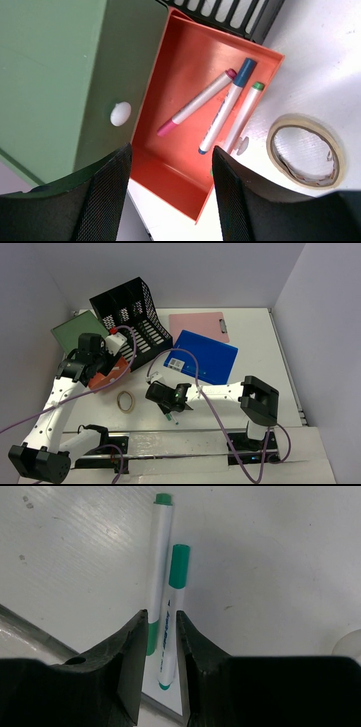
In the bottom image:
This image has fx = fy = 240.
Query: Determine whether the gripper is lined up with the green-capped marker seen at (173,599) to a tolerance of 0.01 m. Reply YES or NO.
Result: NO.
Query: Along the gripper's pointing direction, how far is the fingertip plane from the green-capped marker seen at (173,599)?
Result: Around 0.028 m.
